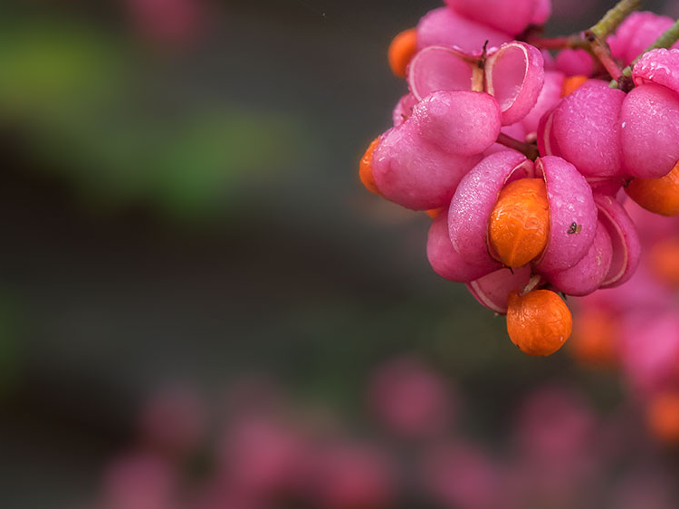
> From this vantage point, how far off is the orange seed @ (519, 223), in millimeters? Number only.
82
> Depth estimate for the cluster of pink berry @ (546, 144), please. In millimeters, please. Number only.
89
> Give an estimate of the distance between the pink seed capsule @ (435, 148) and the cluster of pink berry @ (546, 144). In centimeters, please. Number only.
1.0
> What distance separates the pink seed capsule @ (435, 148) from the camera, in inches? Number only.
3.4
